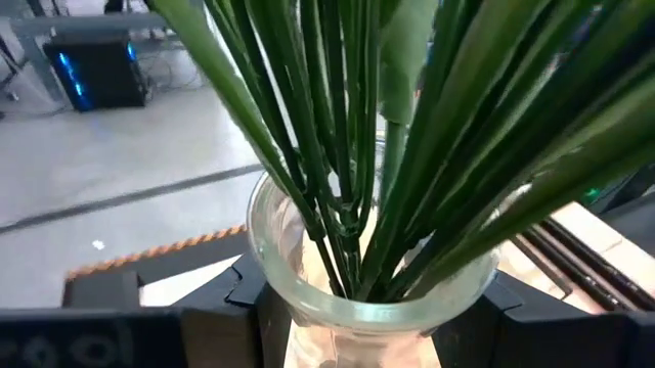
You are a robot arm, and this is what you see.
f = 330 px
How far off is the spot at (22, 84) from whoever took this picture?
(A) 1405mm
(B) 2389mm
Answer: B
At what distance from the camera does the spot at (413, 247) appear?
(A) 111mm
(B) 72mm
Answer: B
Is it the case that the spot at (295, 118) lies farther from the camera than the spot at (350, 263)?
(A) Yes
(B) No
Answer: B
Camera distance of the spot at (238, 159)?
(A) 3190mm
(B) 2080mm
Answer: B
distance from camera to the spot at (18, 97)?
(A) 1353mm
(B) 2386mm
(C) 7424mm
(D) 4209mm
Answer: B
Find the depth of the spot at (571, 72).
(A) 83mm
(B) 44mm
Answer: B
